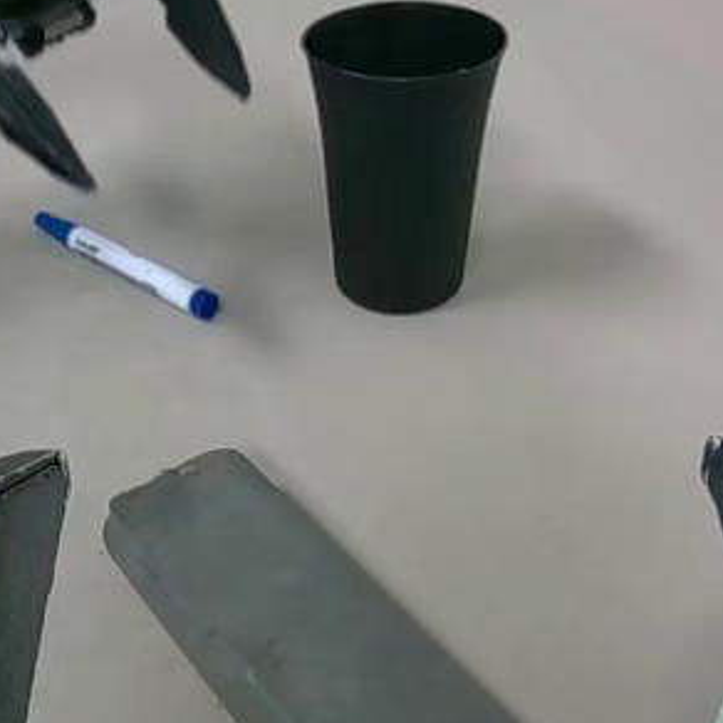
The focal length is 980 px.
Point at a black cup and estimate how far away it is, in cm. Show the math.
Pixel: (399, 253)
Edge pixels: (356, 302), (411, 2)
Apparent size = √((411 − 356)² + (302 − 2)²) = 305 px
Real size ≈ 12.0 cm
Distance = focal length × real size ÷ apparent size = 980 × 12.0 ÷ 305 = 38.6 cm
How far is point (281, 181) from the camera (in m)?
0.49
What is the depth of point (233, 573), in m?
0.28
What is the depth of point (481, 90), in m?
0.35
